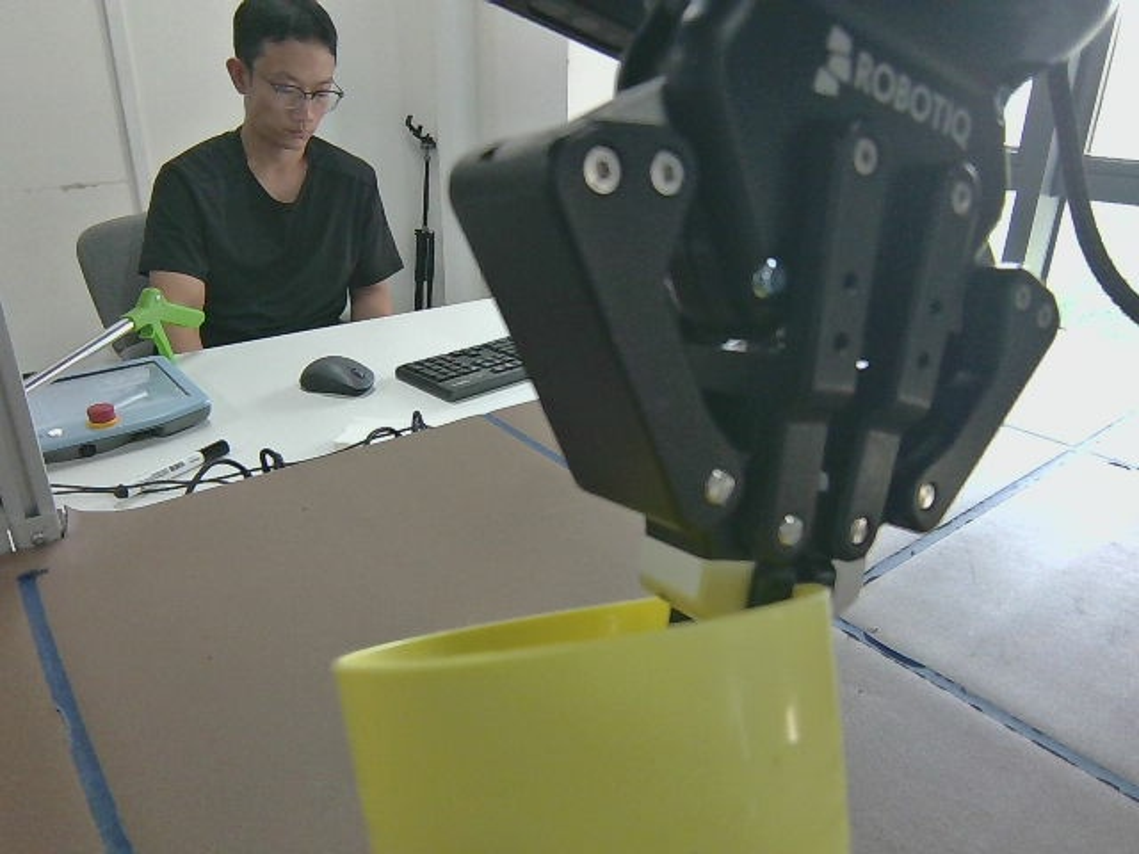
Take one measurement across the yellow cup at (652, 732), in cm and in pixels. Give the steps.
Physical span ≈ 7.7 cm
Opposite edges: (354, 756), (838, 718)
Span in pixels = sqrt((838 - 354)^2 + (756 - 718)^2) = 485 px
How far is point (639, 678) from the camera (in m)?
0.115
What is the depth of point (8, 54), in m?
2.065
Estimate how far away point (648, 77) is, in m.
0.128
